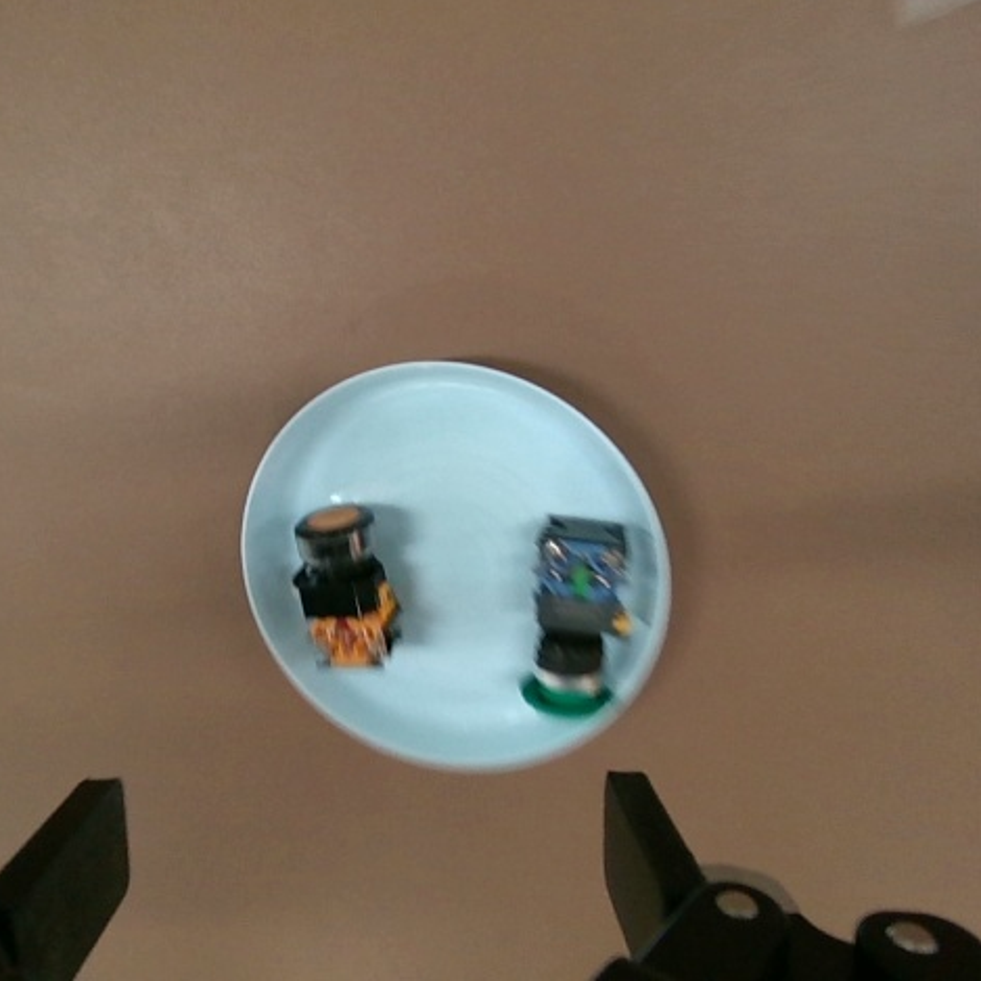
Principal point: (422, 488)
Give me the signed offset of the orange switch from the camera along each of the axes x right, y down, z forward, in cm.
(-3.4, 4.3, 34.8)
